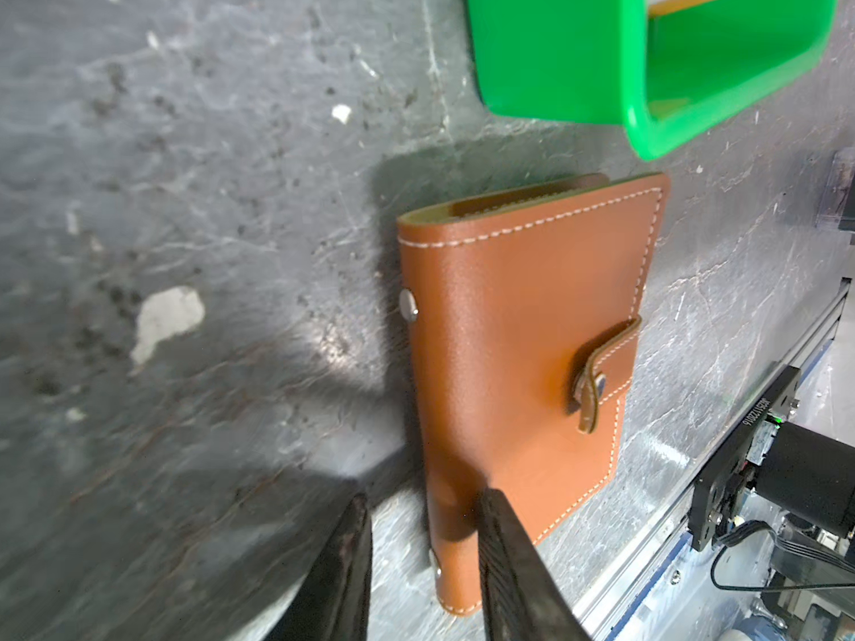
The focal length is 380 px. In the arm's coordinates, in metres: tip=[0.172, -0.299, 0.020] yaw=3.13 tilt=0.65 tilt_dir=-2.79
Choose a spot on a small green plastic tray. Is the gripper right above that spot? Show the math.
Small green plastic tray: at (575, 58)
Going straight down, the gripper lands at: (421, 517)
Error right in the image ≈ 0.012 m
Error up in the image ≈ 0.091 m
Image right, in the arm's axes = (cos(yaw), sin(yaw)) = (cos(3.13), sin(3.13)) = (-1.000, 0.012)
Image up, in the arm's axes = (-sin(yaw), cos(yaw)) = (-0.012, -1.000)
Move = error right × image right + error up × image up = 0.012 × (-1.000, 0.012) + 0.091 × (-0.012, -1.000) = (-0.013, -0.091) m
Goal = tip + move = (0.172, -0.299) + (-0.013, -0.091) = (0.159, -0.390) m
Length of the move = √((-0.013)² + (-0.091)²) = 0.092 m
Lined up (within 0.02 m)? 0.092 ≥ 0.02, so no
